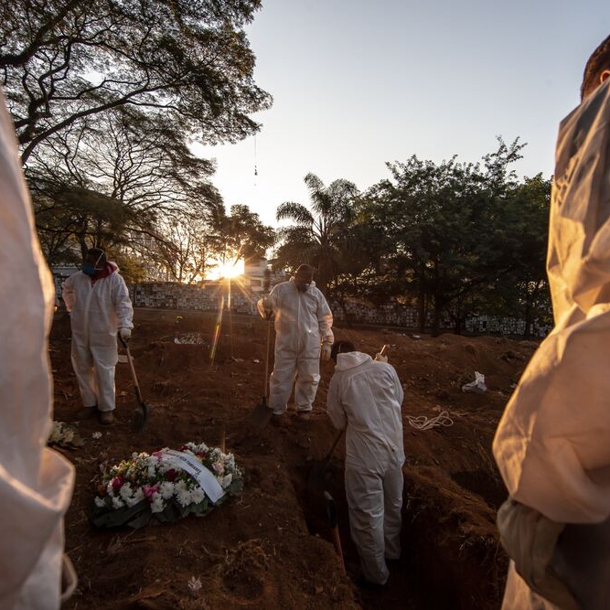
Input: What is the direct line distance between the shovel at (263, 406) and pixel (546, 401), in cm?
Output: approx. 407.3 cm
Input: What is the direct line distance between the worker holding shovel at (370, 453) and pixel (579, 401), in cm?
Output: approx. 237.3 cm
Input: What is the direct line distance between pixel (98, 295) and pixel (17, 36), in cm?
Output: approx. 428.2 cm
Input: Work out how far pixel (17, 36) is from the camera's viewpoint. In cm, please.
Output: approx. 614.5 cm
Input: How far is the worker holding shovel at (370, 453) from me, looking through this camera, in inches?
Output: approx. 128.4 in
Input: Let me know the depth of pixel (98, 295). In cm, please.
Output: approx. 448.0 cm
